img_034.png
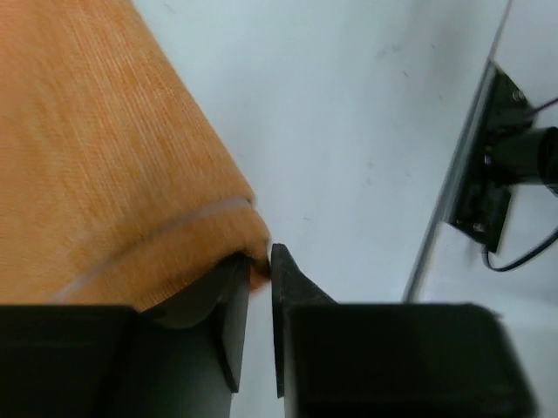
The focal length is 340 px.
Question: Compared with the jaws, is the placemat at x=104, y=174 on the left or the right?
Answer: left

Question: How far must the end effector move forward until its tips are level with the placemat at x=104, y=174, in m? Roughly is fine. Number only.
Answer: 0.03

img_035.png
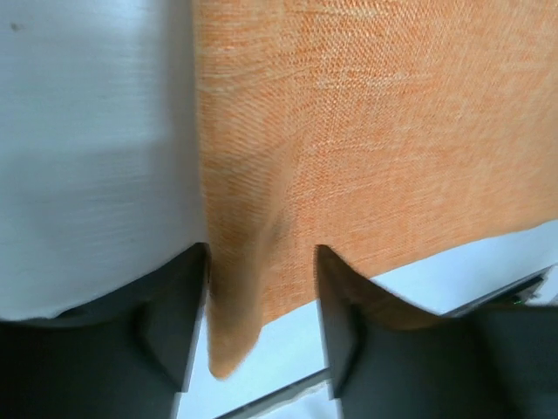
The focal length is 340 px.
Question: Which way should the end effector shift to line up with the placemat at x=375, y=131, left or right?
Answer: right

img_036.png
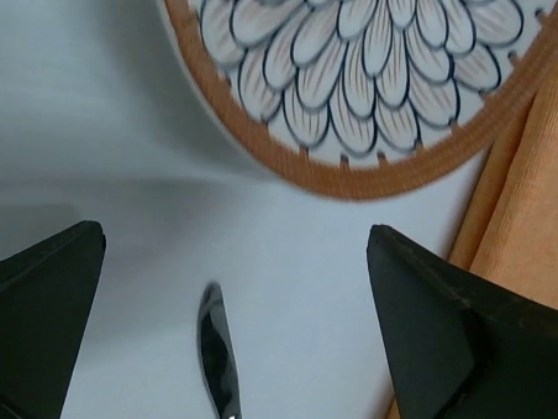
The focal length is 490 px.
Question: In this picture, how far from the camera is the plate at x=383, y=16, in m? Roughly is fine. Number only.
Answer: 0.19

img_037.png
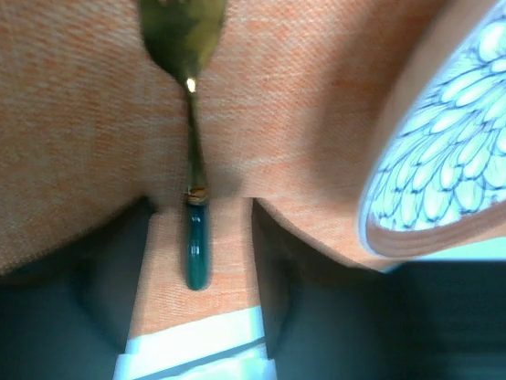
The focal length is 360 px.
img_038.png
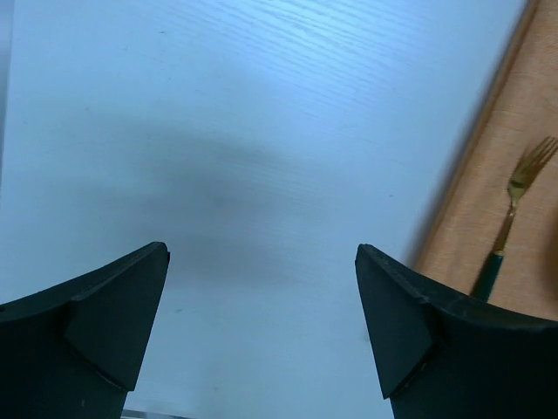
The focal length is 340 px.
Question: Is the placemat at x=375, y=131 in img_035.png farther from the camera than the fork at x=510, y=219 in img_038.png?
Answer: No.

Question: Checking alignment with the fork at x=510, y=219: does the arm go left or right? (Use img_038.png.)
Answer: right

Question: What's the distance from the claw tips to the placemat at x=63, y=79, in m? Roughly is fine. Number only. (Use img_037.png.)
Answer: 0.08

